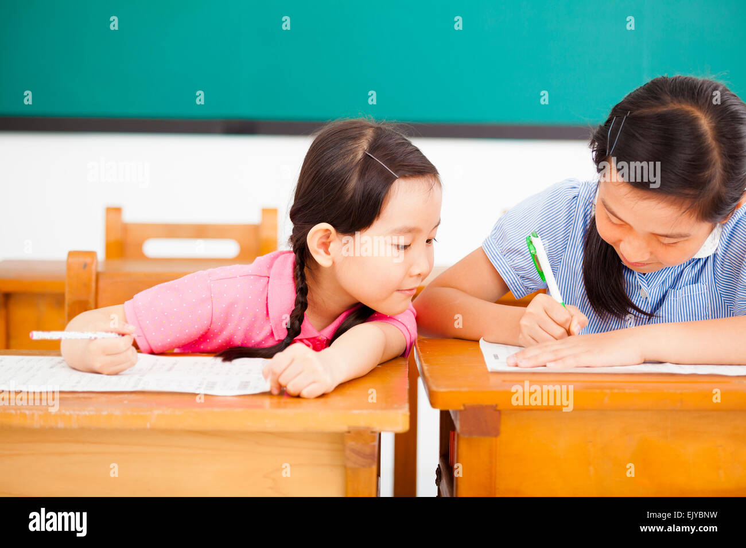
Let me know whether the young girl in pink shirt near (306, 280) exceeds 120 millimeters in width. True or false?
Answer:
True.
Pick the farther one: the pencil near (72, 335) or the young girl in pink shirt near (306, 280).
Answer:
The young girl in pink shirt.
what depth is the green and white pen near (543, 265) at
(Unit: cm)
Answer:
Approx. 141.2 centimeters.
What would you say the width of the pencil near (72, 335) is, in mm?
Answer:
Approx. 8 millimeters.
